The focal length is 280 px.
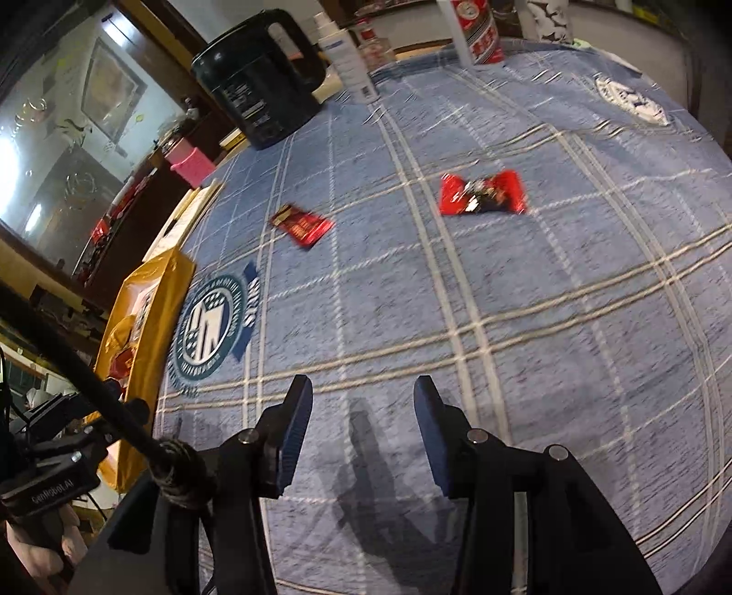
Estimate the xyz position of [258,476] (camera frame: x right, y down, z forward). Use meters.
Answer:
(-0.028, 0.045, 0.063)

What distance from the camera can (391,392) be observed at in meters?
0.15

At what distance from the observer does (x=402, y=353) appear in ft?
0.53

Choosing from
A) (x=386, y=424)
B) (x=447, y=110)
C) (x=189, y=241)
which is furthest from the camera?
(x=189, y=241)

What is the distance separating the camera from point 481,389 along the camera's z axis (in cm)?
13.3

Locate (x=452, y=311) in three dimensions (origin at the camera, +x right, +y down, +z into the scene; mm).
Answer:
(52, 1, 159)

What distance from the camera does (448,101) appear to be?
236 millimetres

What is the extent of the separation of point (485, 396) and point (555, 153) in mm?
208

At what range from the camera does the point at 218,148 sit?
1.26 m

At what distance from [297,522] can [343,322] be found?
137mm

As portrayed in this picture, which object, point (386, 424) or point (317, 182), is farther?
point (317, 182)

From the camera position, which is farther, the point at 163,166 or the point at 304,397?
the point at 163,166

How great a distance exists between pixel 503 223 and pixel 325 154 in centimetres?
24.0

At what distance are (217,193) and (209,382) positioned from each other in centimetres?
34.7

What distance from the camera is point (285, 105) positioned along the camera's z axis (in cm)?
36.6

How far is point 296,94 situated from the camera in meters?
0.36

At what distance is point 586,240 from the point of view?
137 millimetres

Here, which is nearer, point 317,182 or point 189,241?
point 317,182

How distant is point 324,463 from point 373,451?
0.03m

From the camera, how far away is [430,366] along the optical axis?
15.0 cm

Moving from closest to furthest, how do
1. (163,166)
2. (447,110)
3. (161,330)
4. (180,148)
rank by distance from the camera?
1. (447,110)
2. (161,330)
3. (180,148)
4. (163,166)

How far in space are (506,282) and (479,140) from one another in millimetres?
157

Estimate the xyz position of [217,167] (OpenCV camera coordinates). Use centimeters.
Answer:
(-33.3, -32.6, 52.6)
